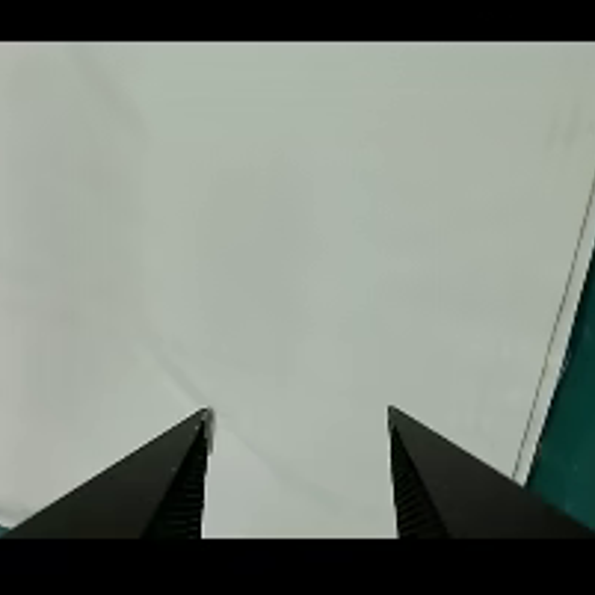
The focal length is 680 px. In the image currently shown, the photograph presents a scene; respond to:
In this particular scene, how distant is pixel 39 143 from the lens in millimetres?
397

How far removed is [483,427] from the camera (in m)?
0.336

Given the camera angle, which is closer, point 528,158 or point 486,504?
point 486,504

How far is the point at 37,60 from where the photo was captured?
0.390 m

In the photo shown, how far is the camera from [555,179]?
12.21 inches

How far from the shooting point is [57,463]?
1.408 feet

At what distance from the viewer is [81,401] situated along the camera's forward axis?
0.416 metres

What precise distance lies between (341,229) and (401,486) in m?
0.211

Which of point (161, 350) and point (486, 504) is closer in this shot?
point (486, 504)

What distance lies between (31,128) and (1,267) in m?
0.089

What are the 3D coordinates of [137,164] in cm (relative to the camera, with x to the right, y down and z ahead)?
(-8.9, -7.5, 37.9)

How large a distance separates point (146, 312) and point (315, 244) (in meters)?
0.110

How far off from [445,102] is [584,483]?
0.629 ft

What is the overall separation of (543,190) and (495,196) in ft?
0.066

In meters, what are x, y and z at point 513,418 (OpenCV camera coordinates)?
(0.104, 0.059, 0.331)

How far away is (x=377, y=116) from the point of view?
33.3cm

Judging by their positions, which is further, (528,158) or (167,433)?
(528,158)

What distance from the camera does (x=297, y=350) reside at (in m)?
0.363

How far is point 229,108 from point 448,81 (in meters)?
0.111

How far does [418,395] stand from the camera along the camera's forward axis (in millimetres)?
344

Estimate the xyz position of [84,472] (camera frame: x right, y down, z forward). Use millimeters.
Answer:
(-136, 112, 423)
